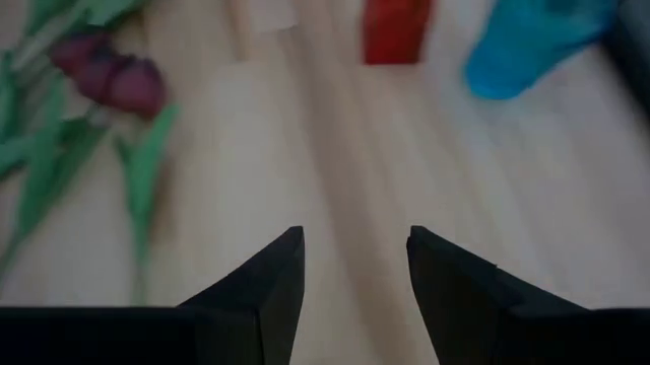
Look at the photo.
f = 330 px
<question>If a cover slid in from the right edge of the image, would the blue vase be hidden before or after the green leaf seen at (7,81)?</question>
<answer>Before</answer>
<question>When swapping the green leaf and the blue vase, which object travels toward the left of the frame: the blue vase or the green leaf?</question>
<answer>The blue vase</answer>
